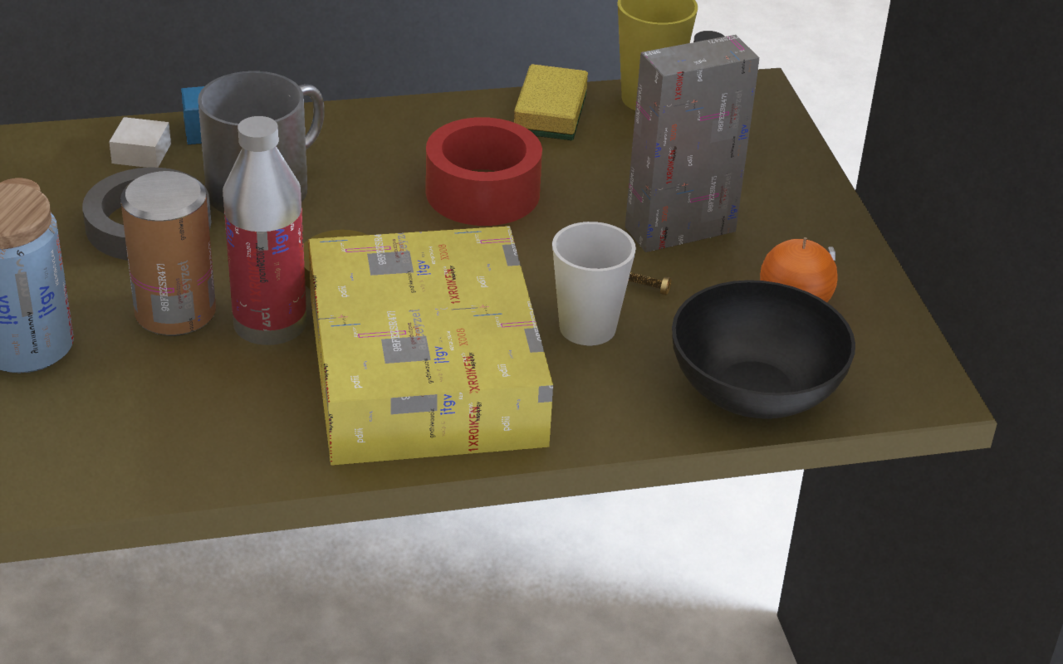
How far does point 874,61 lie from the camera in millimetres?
3571

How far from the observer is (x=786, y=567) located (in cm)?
235.0

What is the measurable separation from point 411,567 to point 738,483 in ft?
1.63

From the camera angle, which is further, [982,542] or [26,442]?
[982,542]

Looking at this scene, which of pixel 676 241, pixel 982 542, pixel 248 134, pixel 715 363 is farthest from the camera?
pixel 982 542

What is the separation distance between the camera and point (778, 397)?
4.476 feet

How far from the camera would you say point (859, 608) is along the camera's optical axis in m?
2.10

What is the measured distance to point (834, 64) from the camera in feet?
11.66

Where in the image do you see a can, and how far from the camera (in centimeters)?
(169, 252), 141.5 centimeters

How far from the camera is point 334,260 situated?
145.5cm

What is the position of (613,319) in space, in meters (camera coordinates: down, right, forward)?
(-0.010, 0.067, 1.475)

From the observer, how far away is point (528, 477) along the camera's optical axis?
1363mm

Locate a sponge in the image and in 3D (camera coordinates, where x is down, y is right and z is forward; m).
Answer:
[551, 101], at (-0.220, 0.019, 1.727)

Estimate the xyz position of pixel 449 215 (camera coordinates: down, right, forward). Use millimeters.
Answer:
(-104, -73, 1613)

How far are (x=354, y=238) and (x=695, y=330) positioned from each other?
0.944 feet

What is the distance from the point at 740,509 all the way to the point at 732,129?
1117mm

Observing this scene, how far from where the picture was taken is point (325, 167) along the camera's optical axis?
5.487 feet

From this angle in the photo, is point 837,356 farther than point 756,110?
No

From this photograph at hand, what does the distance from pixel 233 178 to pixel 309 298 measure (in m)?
0.16
